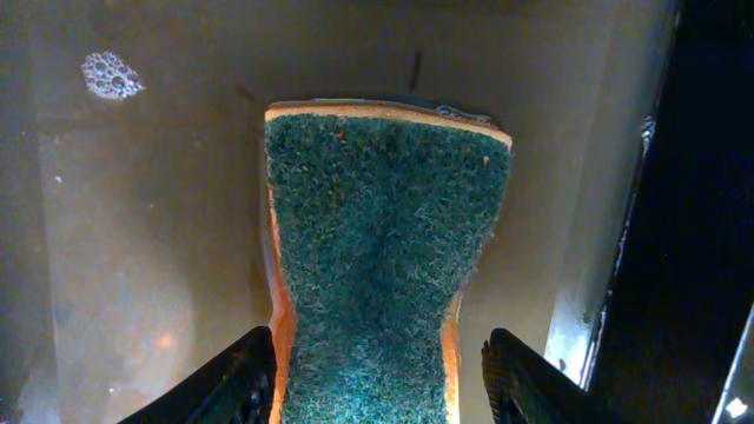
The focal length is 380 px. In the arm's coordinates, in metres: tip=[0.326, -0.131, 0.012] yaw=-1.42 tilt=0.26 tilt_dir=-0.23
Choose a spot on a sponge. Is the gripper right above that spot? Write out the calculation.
Sponge: at (383, 236)
Spot straight below the gripper: (376, 347)
Offset right in the picture ≈ 0.001 m
Offset up in the picture ≈ 0.030 m
Picture right, in the arm's axes = (cos(yaw), sin(yaw)) = (cos(-1.42), sin(-1.42)) = (0.150, -0.989)
Picture up, in the arm's axes = (-sin(yaw), cos(yaw)) = (0.989, 0.150)
Move = offset right * picture right + offset up * picture up = 0.001 * (0.150, -0.989) + 0.030 * (0.989, 0.150) = (0.030, 0.004) m
Goal = tip + move = (0.326, -0.131) + (0.030, 0.004) = (0.356, -0.127) m
Length of the move = sqrt(0.030^2 + 0.004^2) = 0.030 m
Lined up (within 0.02 m)? 0.030 >= 0.02, so no
